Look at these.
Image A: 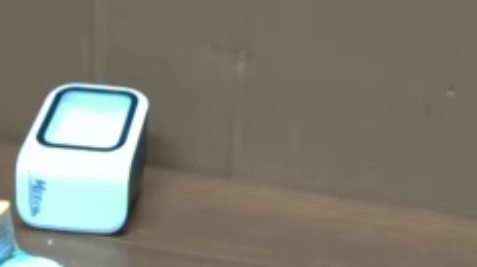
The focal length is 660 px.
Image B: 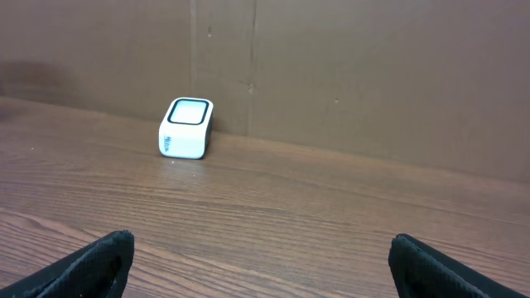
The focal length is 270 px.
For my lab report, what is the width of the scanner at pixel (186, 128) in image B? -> 4 inches
